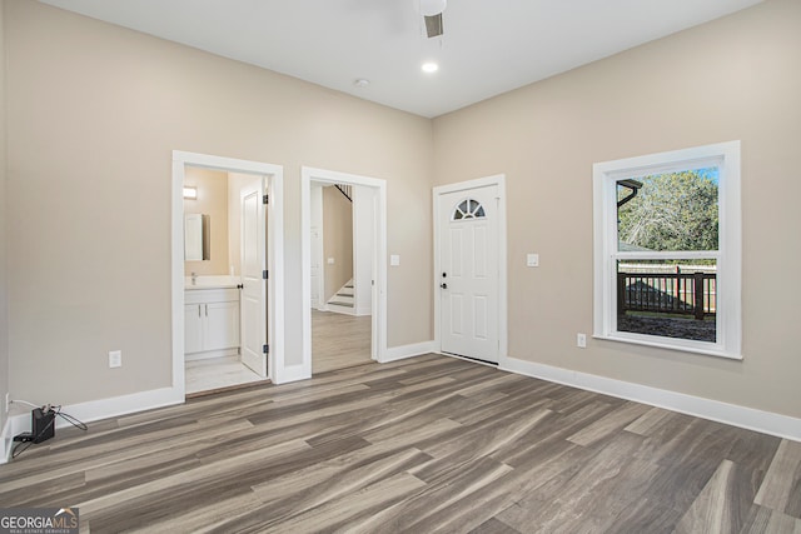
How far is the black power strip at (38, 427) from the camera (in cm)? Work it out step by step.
Edge pixels: (14, 436), (54, 436)
Actual size: about 27.4 cm
Size in pixels = 54 - 14 = 40 px
Focal length: about 410 px
Distance = focal length * actual size / size in pixels = 410 * 27.4 / 40 = 280.9 cm
